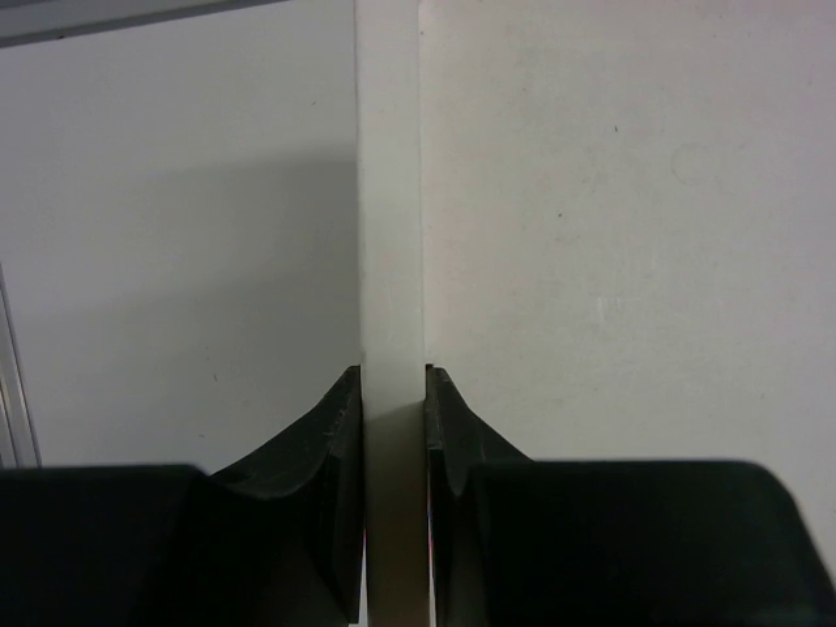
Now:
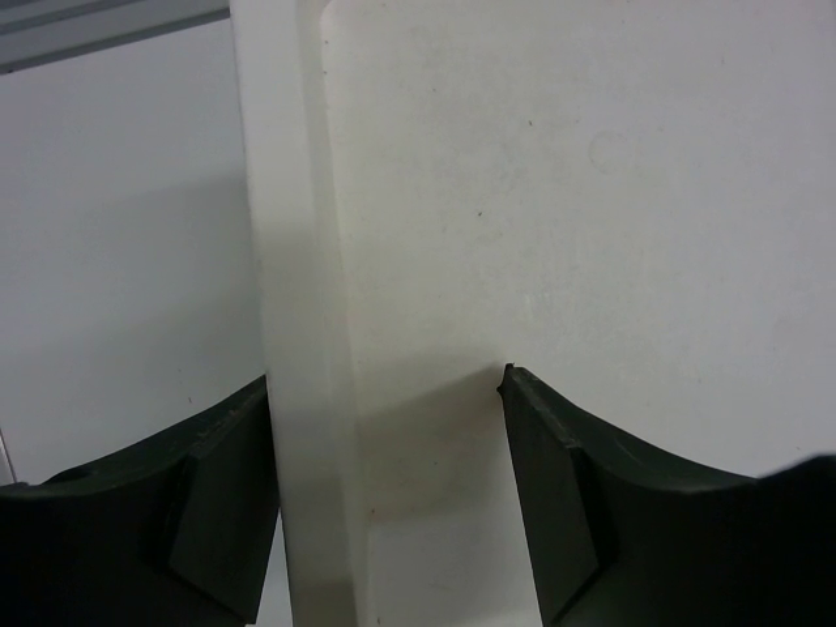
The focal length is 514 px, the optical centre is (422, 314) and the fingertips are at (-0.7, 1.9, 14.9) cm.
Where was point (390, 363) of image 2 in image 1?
[460, 356]
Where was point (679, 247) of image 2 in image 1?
[753, 264]
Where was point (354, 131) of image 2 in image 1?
[443, 122]
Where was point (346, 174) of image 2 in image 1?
[432, 164]
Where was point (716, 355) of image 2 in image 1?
[780, 374]
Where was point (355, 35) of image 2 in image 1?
[453, 27]
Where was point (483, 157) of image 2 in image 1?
[567, 159]
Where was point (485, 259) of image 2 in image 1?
[563, 260]
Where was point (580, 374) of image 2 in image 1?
[646, 381]
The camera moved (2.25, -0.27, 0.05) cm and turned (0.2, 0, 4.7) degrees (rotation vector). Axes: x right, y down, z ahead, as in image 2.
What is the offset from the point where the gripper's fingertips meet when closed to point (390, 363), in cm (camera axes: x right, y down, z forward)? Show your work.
In image 1: (460, 356)
Lens distortion: small
Corrected for the turn = (460, 356) rotated by (-0.2, 0, -4.7) degrees = (463, 355)
Disparity in x = 463 - 390 = 73 px
Pixels from centre = 463 - 422 = 41 px
Depth = (focal length * move right - pixels from centre * move ahead) / disparity = (514 * 2.25 - 41 * 0.05) / 73 = (1156.5 - 2.05) / 73 = 1154.45 / 73 = 15.8 cm
Right of the camera = (x - centre x) * depth / focal length = (390 - 422) * 15.8 / 514 = -1.0 cm
Down from the camera = (y - centre y) * depth / focal length = (363 - 314) * 15.8 / 514 = 1.5 cm
Offset = (right, down, depth) - fingertips = (-1.0, 1.5, 15.8) - (-0.7, 1.9, 14.9) = (-0.3, -0.4, 0.9) cm
Between the fingers? maybe
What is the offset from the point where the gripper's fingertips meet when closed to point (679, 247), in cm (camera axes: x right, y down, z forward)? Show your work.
In image 1: (753, 264)
Lens distortion: small
Corrected for the turn = (753, 264) rotated by (-0.2, 0, -4.7) degrees = (748, 239)
Disparity in x = 748 - 679 = 69 px
Pixels from centre = 748 - 422 = 326 px
Depth = (focal length * move right - pixels from centre * move ahead) / disparity = (514 * 2.25 - 326 * 0.05) / 69 = (1156.5 - 16.3) / 69 = 1140.2 / 69 = 16.5 cm
Right of the camera = (x - centre x) * depth / focal length = (679 - 422) * 16.5 / 514 = 8.2 cm
Down from the camera = (y - centre y) * depth / focal length = (247 - 314) * 16.5 / 514 = -2.2 cm
Offset = (right, down, depth) - fingertips = (8.2, -2.2, 16.5) - (-0.7, 1.9, 14.9) = (8.9, -4.1, 1.6) cm
Between the fingers? no
